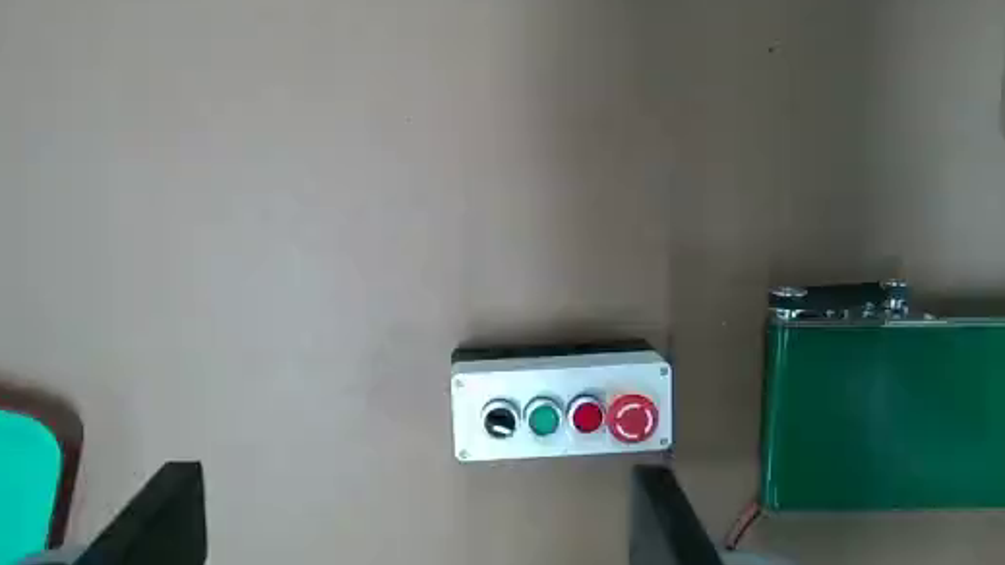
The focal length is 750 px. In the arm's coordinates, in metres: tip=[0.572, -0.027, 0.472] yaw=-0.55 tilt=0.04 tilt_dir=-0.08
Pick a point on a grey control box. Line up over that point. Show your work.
Grey control box: at (560, 399)
Going straight down, the gripper lands at: (440, 234)
Gap right in the picture ≈ 0.092 m
Gap up in the picture ≈ -0.121 m
Picture right, in the arm's axes = (cos(yaw), sin(yaw)) = (cos(-0.55), sin(-0.55)) = (0.853, -0.523)
Picture up, in the arm's axes = (-sin(yaw), cos(yaw)) = (0.523, 0.853)
Move = gap right · picture right + gap up · picture up = 0.092 · (0.853, -0.523) + (-0.121) · (0.523, 0.853) = (0.015, -0.151) m
Target = tip + move = (0.572, -0.027) + (0.015, -0.151) = (0.587, -0.178) m
Length of the move = √(0.015² + (-0.151)²) = 0.152 m
Lined up to begin with (within 0.02 m)? 0.152 ≥ 0.02, so no
